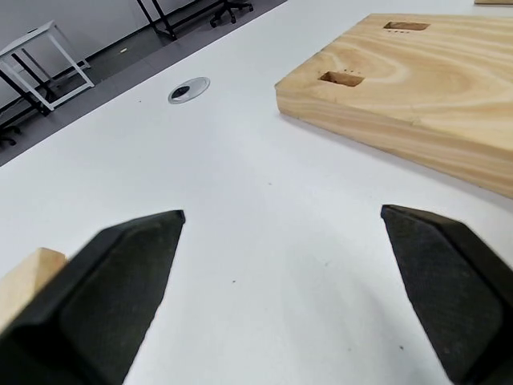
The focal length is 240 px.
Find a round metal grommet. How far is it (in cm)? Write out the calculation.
Pixel: (189, 90)
Edge pixels: (168, 100), (209, 80)
Size in pixels = sqrt((209 - 168)**2 + (100 - 80)**2) = 46 px
True size ~ 5.9 cm
Depth = focal length * true size / size in pixels = 240 * 5.9 / 46 = 30.8 cm
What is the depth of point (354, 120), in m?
0.17
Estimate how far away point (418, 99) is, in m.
0.16
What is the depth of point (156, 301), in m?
0.08
